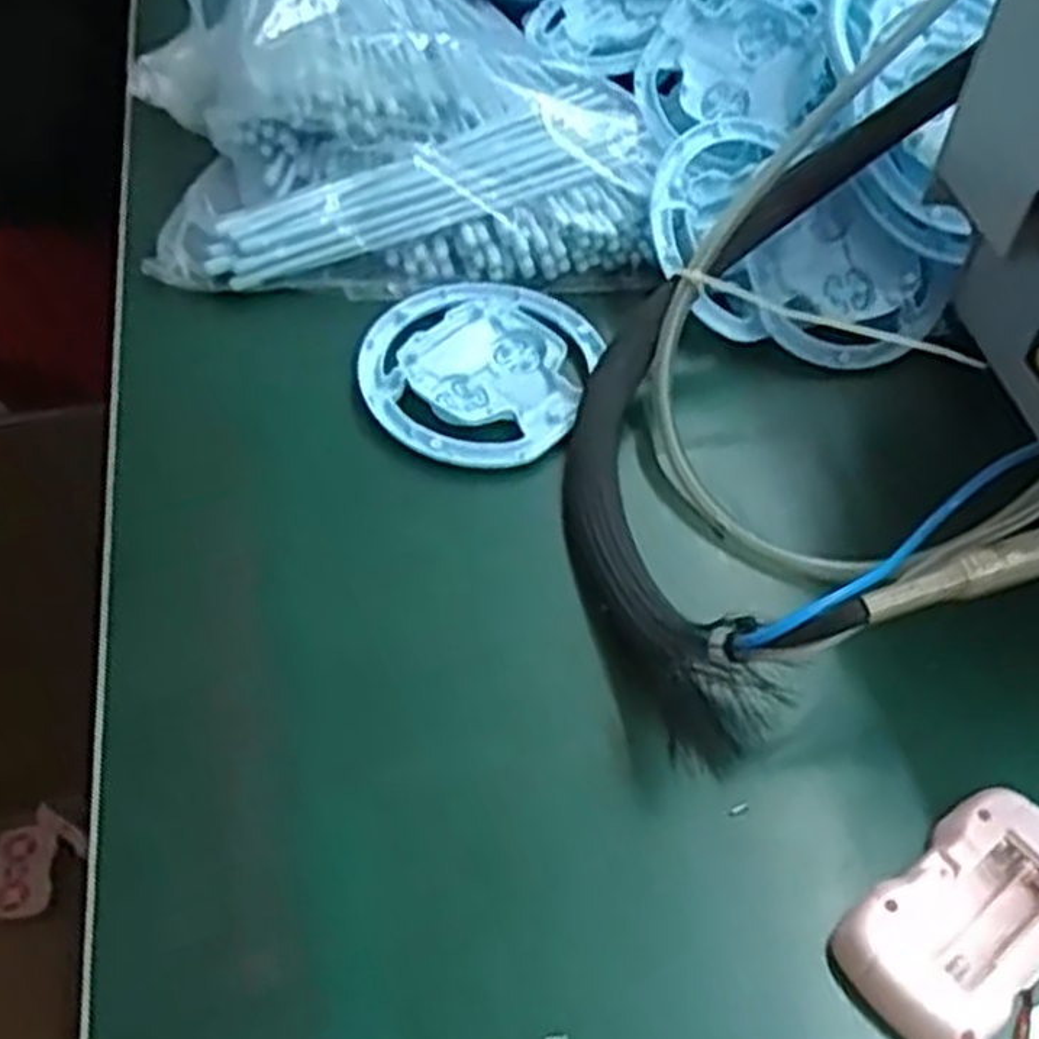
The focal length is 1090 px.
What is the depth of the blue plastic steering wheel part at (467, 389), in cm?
47.5
